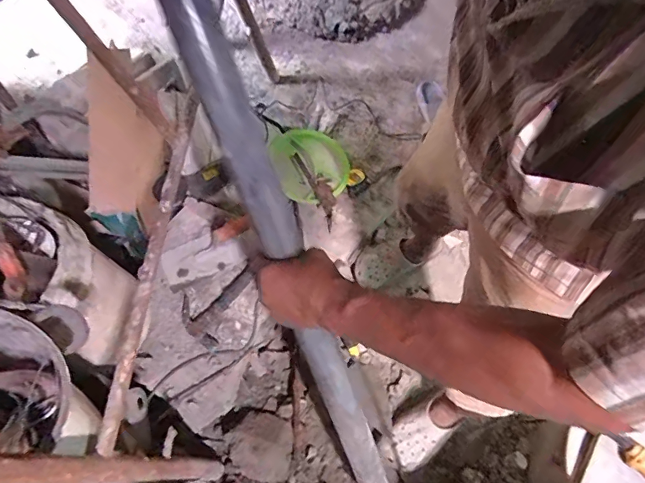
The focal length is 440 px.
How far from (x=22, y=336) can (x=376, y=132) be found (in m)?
1.100

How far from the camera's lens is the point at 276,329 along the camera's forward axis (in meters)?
1.170

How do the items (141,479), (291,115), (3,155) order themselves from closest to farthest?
1. (141,479)
2. (3,155)
3. (291,115)

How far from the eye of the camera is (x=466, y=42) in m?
0.368

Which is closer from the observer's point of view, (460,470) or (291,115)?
(460,470)

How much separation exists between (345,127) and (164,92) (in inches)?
21.70

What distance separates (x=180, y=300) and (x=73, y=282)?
297mm

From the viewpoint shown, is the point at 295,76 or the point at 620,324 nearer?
the point at 620,324

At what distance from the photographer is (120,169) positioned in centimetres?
113.2

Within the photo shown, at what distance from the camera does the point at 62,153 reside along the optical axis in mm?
1213

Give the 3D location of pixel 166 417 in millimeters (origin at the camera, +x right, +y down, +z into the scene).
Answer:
(-336, 378, 974)

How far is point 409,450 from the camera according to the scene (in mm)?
1038

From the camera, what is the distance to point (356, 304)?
0.408m

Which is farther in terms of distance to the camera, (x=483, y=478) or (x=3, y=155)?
(x=483, y=478)

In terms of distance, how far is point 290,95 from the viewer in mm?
1533

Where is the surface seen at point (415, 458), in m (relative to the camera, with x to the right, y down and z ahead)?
(0.218, 0.507, 1.034)

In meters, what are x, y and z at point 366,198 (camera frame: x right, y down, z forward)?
(0.133, -0.131, 1.333)

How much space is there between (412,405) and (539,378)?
857 millimetres

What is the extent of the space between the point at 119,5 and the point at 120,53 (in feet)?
3.070

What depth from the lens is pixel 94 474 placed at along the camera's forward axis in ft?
2.099

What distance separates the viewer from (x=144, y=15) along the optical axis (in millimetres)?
1727

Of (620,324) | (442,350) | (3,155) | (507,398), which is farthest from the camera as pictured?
(3,155)

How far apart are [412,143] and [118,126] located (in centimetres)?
85.7
